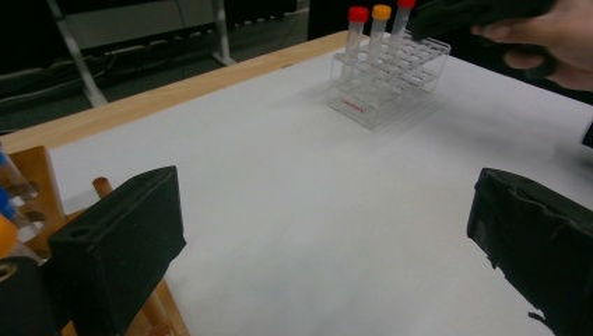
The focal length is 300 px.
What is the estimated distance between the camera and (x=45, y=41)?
1.649m

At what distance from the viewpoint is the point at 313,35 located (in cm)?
156.9

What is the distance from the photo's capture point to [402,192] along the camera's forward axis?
312 millimetres

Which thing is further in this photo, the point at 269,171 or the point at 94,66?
the point at 94,66

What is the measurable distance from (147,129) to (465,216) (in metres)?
0.364

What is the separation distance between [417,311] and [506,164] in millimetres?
228

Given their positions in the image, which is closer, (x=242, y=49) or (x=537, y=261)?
(x=537, y=261)

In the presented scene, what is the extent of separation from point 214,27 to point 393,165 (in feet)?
7.198

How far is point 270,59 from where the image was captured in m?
0.576

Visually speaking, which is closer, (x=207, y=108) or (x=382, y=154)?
(x=382, y=154)

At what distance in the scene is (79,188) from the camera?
296mm

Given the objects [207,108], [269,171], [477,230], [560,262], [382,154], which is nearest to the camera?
[560,262]

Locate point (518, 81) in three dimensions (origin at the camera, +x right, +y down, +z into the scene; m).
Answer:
(0.370, -0.144, 0.503)

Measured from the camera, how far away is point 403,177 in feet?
1.076

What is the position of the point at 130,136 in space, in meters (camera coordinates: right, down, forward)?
(-0.196, -0.038, 0.358)

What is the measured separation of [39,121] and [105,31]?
512mm

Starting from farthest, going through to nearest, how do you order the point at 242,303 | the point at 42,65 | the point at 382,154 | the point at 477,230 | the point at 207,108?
the point at 42,65 → the point at 207,108 → the point at 382,154 → the point at 242,303 → the point at 477,230

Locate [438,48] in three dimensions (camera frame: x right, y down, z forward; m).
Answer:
(0.195, -0.165, 0.415)

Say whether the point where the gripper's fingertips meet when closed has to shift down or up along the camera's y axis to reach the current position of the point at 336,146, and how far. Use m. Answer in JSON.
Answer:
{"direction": "up", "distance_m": 0.034}

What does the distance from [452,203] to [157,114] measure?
14.35 inches

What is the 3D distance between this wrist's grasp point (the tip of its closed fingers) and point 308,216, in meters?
0.175

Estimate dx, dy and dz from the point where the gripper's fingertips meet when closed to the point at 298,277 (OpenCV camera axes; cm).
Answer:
(-0.8, 7.9, 12.6)

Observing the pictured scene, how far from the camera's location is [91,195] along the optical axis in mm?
290

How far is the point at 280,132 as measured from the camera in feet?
1.234

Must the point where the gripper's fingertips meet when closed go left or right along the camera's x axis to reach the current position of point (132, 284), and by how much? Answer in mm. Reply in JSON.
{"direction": "left", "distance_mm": 46}

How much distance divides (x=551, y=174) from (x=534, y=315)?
193 mm

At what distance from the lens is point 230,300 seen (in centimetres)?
22.4
